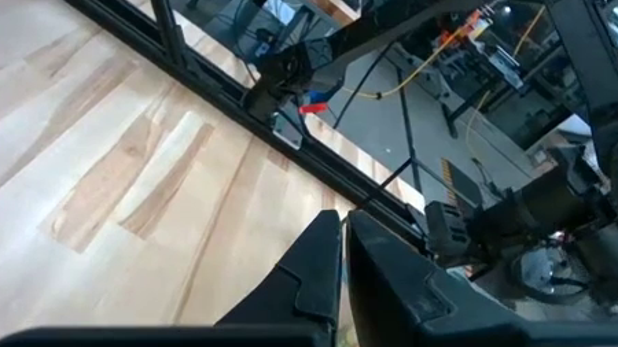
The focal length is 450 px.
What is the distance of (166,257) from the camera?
0.447m

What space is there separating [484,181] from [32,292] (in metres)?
4.153

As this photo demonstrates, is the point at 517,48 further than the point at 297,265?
Yes

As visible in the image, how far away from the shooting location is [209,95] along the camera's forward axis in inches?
26.38

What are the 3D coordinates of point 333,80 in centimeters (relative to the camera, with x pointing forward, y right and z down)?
(62.8, 3.4, -13.2)

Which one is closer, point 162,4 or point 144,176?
point 144,176

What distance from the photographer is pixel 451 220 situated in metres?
0.485

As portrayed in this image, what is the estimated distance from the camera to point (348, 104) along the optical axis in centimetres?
329.3

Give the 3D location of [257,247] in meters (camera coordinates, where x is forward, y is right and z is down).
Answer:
(0.539, -0.061, 0.088)

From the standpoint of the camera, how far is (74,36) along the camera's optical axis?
576mm

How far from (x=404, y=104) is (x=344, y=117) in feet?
3.712

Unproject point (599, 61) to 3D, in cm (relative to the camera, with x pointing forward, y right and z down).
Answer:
(41.7, 27.4, -10.6)

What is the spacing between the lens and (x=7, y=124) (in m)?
0.427

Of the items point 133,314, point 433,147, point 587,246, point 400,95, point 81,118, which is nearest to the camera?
point 133,314

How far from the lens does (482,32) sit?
4.195 metres

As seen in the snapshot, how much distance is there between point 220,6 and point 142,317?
255.0 cm

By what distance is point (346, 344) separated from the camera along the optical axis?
42.2 centimetres

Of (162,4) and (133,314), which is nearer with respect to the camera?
(133,314)

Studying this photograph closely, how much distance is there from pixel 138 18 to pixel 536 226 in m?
0.601

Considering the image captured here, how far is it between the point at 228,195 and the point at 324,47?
240mm

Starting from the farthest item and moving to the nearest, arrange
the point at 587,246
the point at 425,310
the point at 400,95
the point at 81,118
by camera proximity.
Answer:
the point at 400,95 > the point at 81,118 > the point at 587,246 > the point at 425,310

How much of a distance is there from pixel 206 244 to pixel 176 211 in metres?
0.049

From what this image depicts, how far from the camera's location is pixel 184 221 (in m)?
0.492
